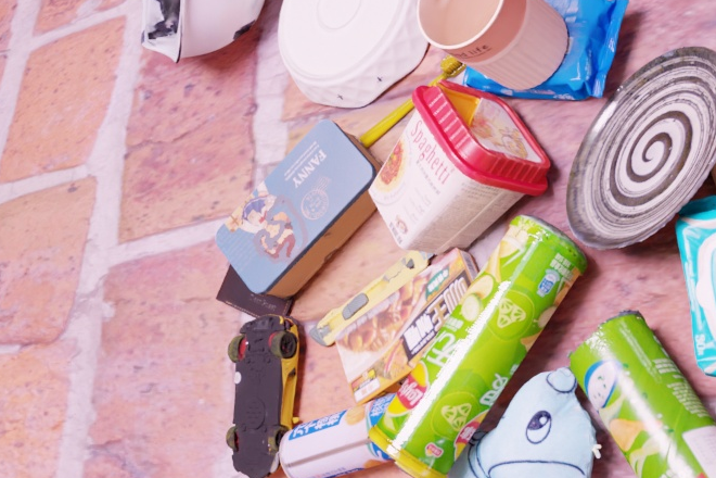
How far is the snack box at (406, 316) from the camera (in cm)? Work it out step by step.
Edges: (344, 371), (477, 271)
Real size ≈ 14.7 cm
Size in pixels = sqrt((477 - 344)^2 + (371 - 271)^2) = 166 px
Focal length ≈ 1000 px
Distance from the camera = focal length * real size / size in pixels = 1000 * 14.7 / 166 = 88.6 cm
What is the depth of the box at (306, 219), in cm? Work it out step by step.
Edges: (364, 146), (239, 278)
Real size ≈ 17.5 cm
Size in pixels = sqrt((364 - 239)^2 + (278 - 146)^2) = 182 px
Distance from the camera = focal length * real size / size in pixels = 1000 * 17.5 / 182 = 96.2 cm
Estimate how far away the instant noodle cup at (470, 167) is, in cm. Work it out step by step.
Edges: (383, 220), (522, 119)
Real size ≈ 14.9 cm
Size in pixels = sqrt((522 - 383)^2 + (220 - 119)^2) = 172 px
Distance from the camera = focal length * real size / size in pixels = 1000 * 14.9 / 172 = 86.6 cm
